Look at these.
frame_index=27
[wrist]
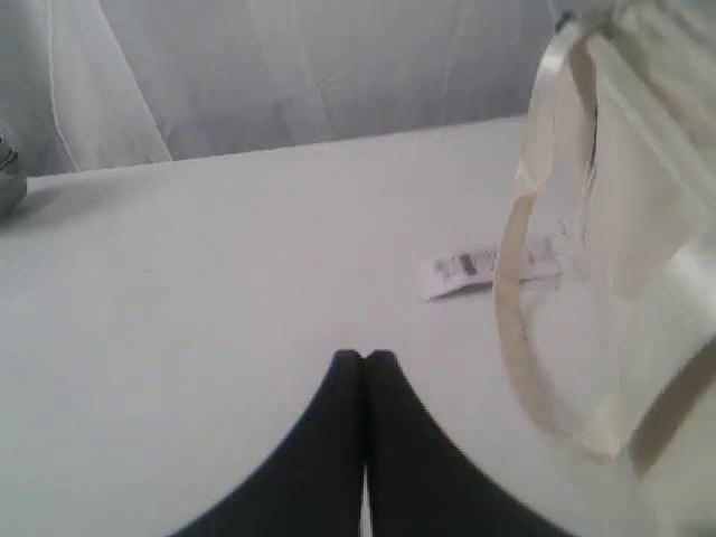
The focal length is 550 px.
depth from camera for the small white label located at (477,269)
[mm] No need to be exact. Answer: Approx. 424 mm.
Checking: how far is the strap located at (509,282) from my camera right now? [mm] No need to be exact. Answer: Approx. 408 mm.
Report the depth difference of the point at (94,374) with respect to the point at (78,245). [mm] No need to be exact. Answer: Approx. -191 mm.
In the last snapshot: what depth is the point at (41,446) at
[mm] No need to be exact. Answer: Approx. 333 mm.
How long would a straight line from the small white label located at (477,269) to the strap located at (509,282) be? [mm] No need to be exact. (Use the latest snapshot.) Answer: Approx. 27 mm.
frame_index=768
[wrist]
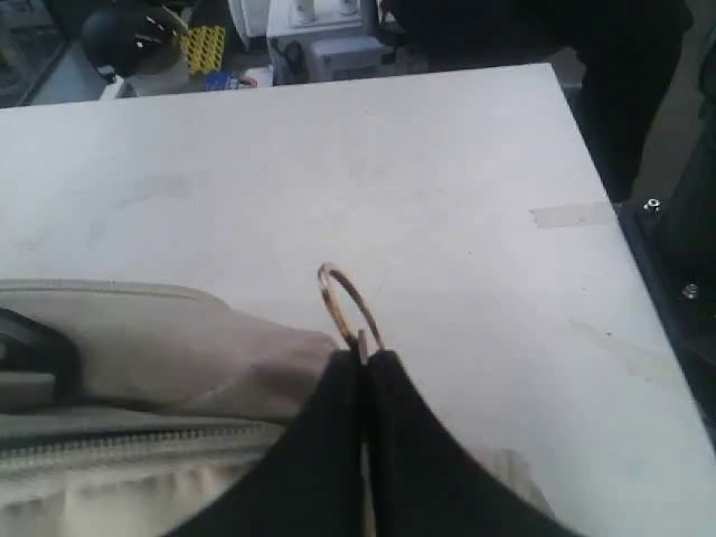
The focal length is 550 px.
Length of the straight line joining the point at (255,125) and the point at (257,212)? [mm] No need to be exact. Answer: Approx. 125 mm.
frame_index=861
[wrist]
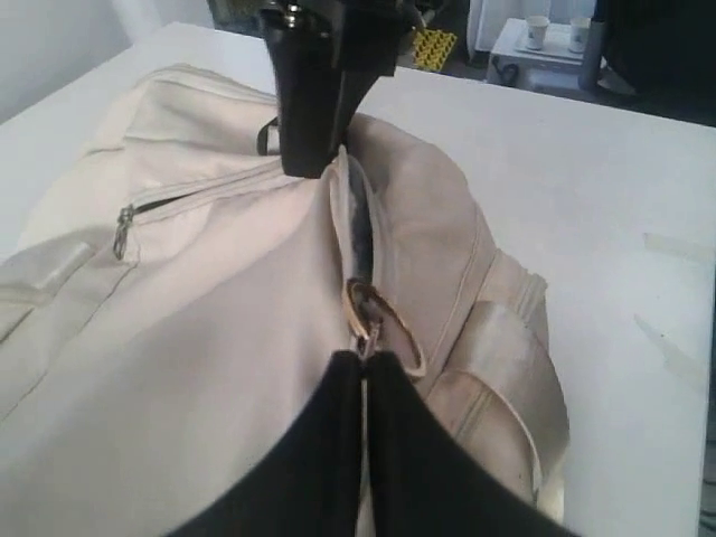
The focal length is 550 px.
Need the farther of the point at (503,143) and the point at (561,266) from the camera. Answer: The point at (503,143).
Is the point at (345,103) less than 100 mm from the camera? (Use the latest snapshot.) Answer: No.
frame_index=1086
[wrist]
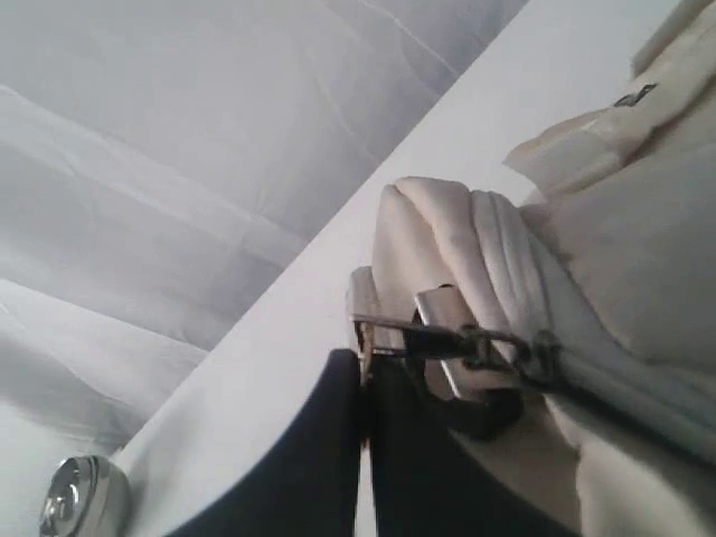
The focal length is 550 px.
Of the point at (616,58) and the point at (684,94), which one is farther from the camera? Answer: The point at (616,58).
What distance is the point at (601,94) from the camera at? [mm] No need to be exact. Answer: Approx. 459 mm.
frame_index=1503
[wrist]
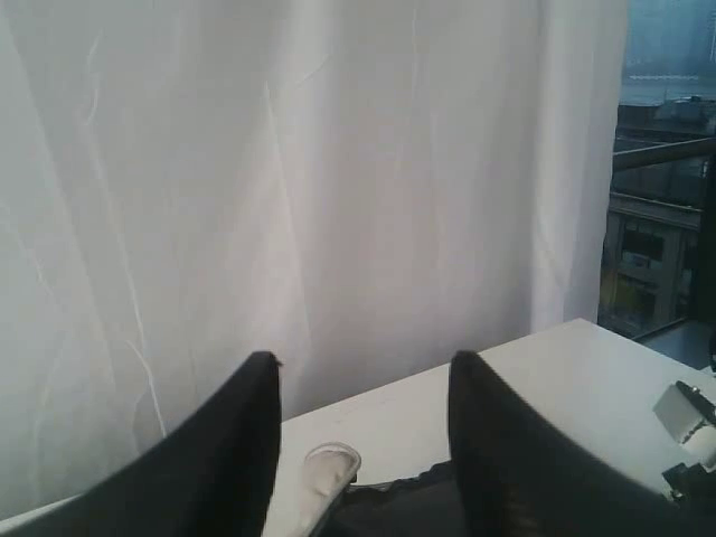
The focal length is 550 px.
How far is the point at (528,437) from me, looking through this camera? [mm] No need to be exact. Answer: Approx. 82 mm.
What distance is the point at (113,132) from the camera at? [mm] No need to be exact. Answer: Approx. 614 mm.
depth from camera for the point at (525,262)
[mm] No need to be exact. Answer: Approx. 964 mm.
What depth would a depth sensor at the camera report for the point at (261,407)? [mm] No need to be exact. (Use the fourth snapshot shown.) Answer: Approx. 606 mm.
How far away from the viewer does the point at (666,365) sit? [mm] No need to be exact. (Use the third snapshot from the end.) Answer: Approx. 370 mm.
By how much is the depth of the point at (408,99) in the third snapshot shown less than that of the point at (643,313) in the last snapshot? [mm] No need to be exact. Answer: 1924 mm.
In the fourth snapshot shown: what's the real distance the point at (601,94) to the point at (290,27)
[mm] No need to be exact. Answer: Approx. 352 mm.
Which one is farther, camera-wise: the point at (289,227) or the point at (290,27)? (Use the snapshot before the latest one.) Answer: The point at (289,227).
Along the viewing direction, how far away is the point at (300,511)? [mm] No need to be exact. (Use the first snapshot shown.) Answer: Approx. 63 mm.
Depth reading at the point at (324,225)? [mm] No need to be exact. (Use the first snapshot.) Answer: Approx. 533 mm.
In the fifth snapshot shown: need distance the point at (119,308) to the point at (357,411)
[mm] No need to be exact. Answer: Approx. 337 mm.
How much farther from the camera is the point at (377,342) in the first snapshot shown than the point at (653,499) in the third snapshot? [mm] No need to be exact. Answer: 64 mm.
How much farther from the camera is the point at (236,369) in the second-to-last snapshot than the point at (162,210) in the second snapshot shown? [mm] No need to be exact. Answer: 240 mm.
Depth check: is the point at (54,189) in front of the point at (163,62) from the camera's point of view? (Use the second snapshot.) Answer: Yes.
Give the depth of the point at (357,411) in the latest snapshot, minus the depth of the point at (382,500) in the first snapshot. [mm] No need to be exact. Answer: 690 mm.
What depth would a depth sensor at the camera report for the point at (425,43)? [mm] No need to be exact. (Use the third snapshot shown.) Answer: Approx. 2518 mm.
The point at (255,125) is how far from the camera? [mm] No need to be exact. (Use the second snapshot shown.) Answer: Approx. 533 mm.
